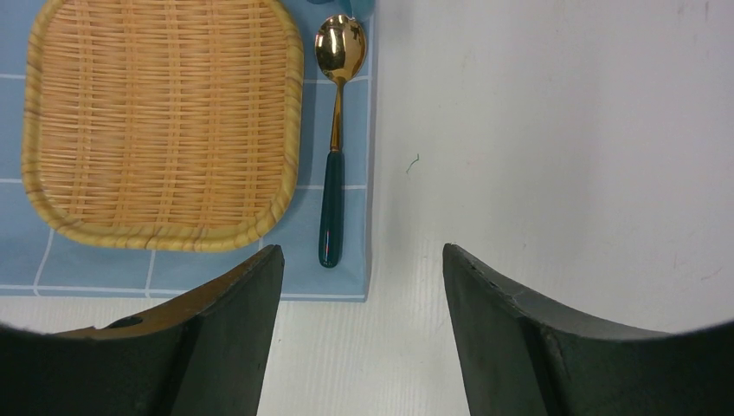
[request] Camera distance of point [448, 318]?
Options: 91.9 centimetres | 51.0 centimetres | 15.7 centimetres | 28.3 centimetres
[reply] 28.3 centimetres
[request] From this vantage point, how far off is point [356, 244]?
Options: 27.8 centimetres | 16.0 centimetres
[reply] 27.8 centimetres
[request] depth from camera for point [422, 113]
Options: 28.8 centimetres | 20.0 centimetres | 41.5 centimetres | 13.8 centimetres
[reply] 28.8 centimetres
